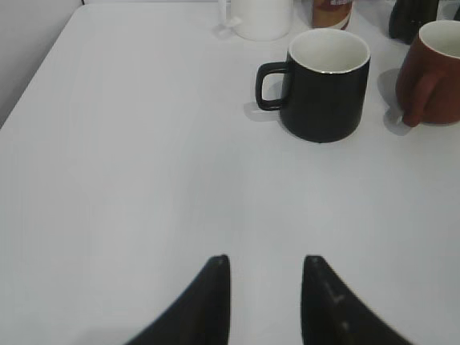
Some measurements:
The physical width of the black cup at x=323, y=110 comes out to 108 millimetres.
